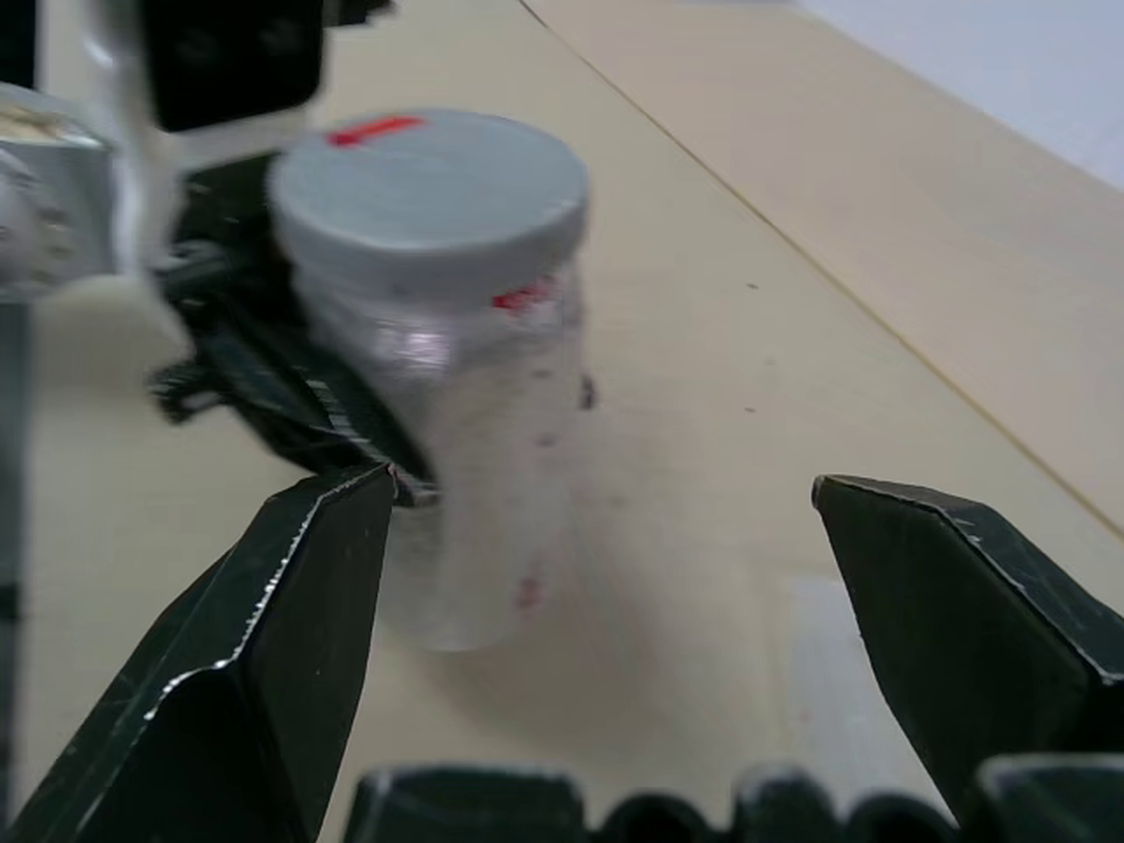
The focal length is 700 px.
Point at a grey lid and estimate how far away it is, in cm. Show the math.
Location: (450, 206)
Opposite edges: (269, 187), (583, 222)
Span in the image = √((583 − 269)² + (222 − 187)²) = 316 px
Physical span ≈ 5.1 cm
Depth = focal length × physical span / span in the image = 700 × 5.1 / 316 = 11.3 cm
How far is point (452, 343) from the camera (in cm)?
11.4
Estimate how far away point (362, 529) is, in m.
0.086
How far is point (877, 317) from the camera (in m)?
0.388
